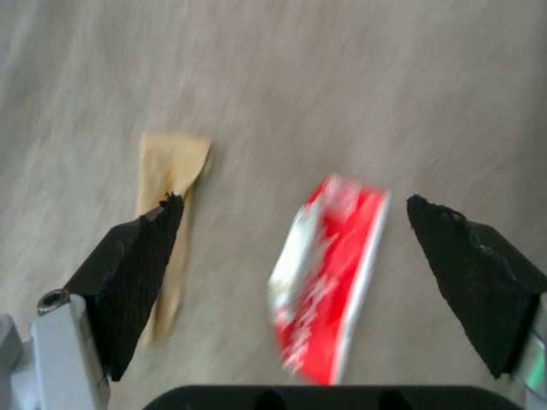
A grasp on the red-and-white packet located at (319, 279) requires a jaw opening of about 9.7cm.
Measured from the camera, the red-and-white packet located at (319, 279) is 29.1cm away.
